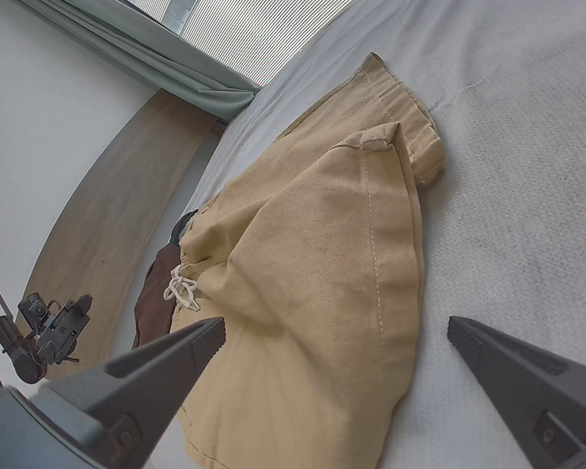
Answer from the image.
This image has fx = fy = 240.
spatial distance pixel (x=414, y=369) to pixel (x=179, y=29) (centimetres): 154
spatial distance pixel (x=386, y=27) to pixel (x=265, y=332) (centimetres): 43
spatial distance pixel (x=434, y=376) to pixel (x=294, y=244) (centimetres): 9
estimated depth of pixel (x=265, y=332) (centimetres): 18
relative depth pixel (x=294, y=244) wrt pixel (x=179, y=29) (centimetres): -82
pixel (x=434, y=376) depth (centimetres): 8
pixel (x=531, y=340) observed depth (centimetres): 6
